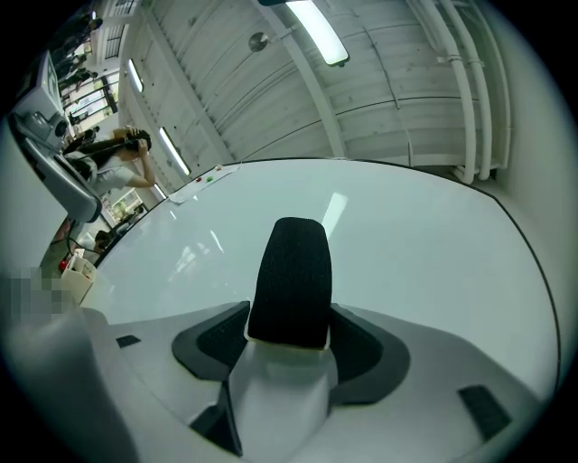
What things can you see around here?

A gripper, a glossy white board, ceiling lights, pipes, a person and a monitor.

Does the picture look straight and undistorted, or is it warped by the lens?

It is strongly warped by a fisheye-style lens, with black corners around the view.

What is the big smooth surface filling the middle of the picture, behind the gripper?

It looks like a glossy whiteboard with a thin dark edge.

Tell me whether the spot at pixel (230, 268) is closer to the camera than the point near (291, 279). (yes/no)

no

